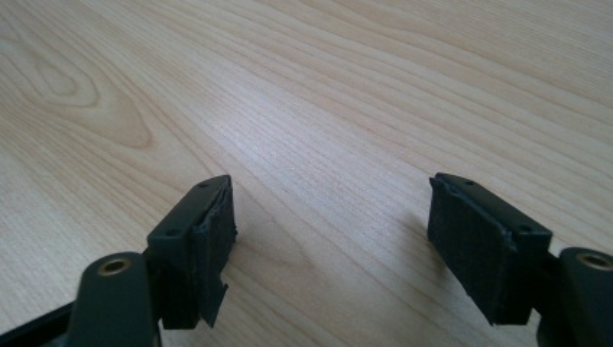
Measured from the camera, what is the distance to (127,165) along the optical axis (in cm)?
12.2

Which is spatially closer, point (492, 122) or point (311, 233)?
point (311, 233)

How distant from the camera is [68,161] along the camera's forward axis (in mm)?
123

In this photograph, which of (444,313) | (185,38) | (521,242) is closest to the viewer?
(521,242)

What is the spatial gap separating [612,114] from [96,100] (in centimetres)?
22.8

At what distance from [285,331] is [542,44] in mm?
185

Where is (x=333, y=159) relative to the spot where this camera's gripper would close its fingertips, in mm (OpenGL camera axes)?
(2, 12, -12)

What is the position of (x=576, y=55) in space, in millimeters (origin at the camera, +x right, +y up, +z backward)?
(134, 58, -155)

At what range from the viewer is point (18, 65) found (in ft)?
0.49

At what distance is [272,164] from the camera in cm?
12.3

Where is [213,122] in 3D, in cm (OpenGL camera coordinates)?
(-3.9, 2.2, -13.3)

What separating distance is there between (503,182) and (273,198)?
89mm

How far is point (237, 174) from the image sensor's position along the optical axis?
12.1cm

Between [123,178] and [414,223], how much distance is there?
109mm

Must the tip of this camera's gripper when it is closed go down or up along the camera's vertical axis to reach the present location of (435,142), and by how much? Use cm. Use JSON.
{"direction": "up", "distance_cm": 1.9}

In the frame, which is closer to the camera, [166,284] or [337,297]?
[166,284]

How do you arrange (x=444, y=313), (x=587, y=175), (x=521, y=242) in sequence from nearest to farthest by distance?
(x=521, y=242), (x=444, y=313), (x=587, y=175)

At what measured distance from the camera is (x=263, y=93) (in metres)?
0.14

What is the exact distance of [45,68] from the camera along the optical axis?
14.9 cm

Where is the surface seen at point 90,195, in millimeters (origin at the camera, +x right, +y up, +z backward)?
(-80, -8, -115)

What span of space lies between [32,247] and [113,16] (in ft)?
0.42

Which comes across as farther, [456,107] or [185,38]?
[185,38]

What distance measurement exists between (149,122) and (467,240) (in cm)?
12.6

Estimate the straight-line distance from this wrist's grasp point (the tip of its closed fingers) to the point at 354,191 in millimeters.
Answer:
11

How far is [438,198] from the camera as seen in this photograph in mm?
86

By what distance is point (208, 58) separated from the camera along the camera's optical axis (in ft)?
0.50

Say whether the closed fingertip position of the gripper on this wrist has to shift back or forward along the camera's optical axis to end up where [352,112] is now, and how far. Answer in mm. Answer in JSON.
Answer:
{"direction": "forward", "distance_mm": 25}
